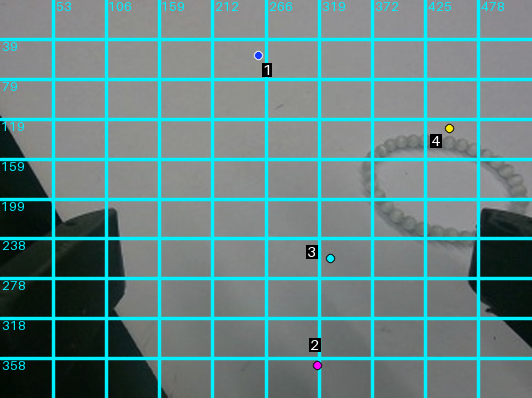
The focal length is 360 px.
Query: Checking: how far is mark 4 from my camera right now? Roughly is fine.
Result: Roughly 18cm
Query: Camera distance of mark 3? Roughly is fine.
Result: Roughly 15cm
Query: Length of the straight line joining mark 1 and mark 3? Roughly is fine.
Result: Roughly 13cm
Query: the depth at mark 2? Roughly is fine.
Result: Roughly 13cm
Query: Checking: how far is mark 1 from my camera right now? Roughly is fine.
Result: Roughly 22cm
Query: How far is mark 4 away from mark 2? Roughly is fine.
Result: Roughly 13cm
